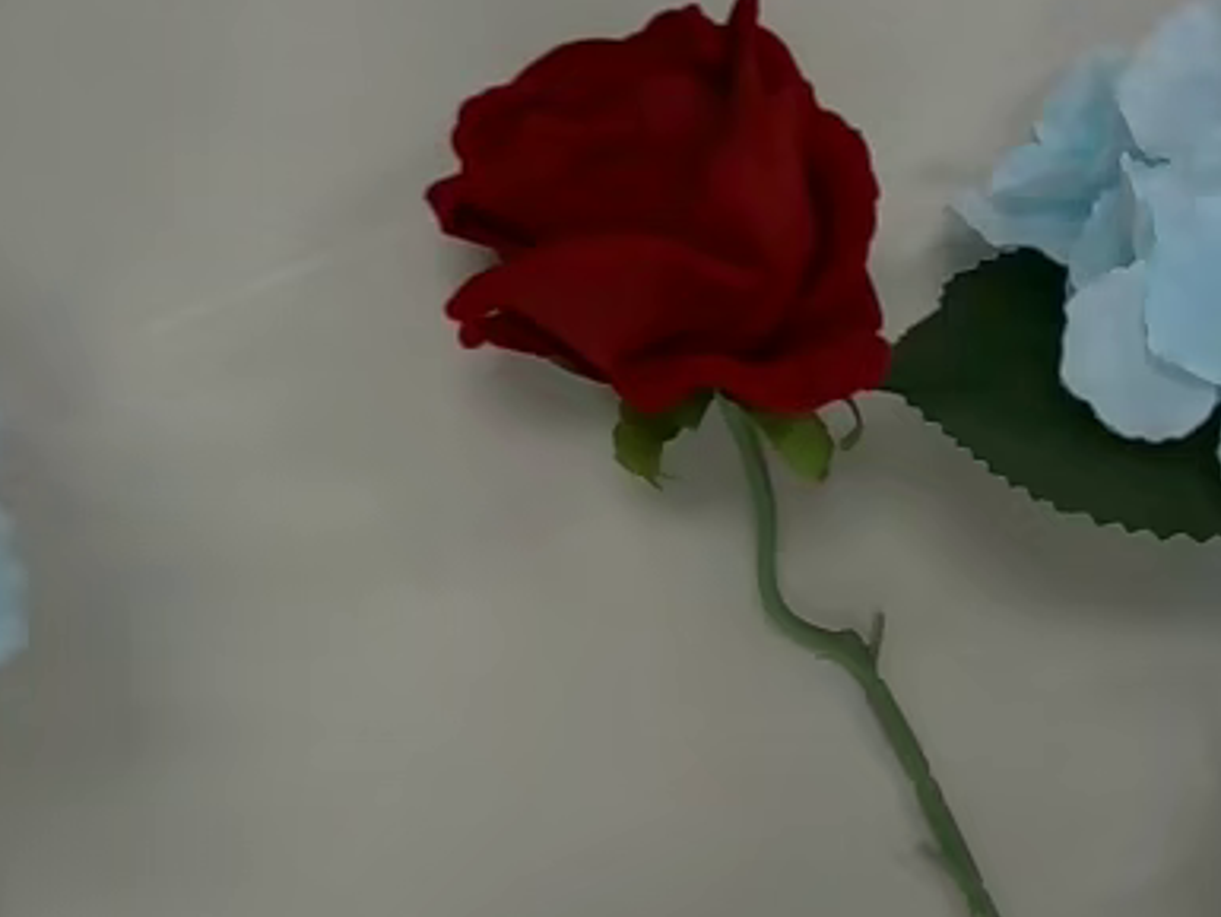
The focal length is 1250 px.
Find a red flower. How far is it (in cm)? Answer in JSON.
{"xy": [670, 211], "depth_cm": 21.0}
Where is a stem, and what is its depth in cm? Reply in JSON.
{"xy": [854, 655], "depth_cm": 29.5}
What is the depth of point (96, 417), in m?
0.249
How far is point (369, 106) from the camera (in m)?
0.253
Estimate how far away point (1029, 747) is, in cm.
31.4
